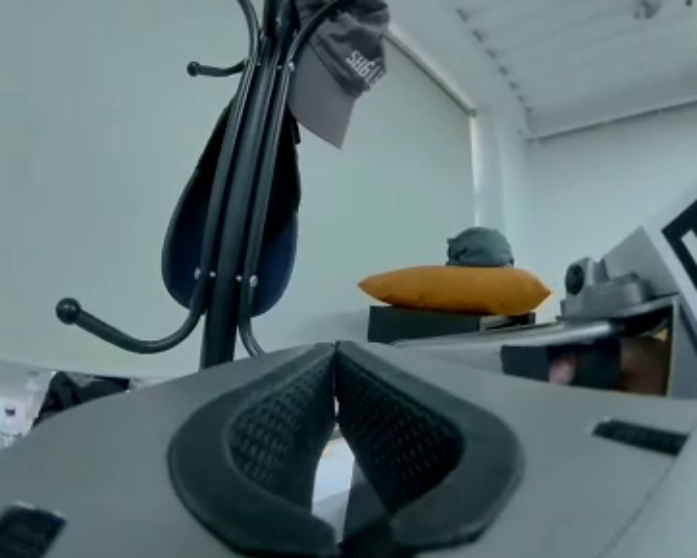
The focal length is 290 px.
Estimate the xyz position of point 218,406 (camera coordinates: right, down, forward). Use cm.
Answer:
(-3.3, 3.5, 7.3)

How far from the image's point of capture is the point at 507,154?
1989mm

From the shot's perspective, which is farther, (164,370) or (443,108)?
(443,108)

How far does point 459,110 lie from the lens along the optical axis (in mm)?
1870

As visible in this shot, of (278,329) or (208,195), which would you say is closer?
(208,195)

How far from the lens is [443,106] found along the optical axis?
1717 millimetres

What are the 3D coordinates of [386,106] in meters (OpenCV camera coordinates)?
(0.207, -0.883, 1.318)

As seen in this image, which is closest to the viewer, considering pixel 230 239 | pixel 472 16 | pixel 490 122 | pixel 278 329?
pixel 230 239

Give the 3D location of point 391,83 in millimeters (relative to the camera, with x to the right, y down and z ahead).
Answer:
(253, -1054, 1339)

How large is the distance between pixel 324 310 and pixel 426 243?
754mm

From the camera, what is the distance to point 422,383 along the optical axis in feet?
0.277

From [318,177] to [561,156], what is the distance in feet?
8.230

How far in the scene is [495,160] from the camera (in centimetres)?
190.0

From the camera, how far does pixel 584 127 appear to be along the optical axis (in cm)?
203.4

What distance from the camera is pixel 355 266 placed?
1226 millimetres

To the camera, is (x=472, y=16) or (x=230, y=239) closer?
(x=230, y=239)

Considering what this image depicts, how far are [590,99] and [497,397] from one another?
320.5 cm

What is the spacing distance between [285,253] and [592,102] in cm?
318.6

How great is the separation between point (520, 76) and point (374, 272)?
2.107m

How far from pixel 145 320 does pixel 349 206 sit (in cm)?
85.1

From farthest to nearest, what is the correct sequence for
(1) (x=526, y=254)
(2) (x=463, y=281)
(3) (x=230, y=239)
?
(1) (x=526, y=254), (2) (x=463, y=281), (3) (x=230, y=239)

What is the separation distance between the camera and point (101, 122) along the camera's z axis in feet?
1.814

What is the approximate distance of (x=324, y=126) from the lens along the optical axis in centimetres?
31.9
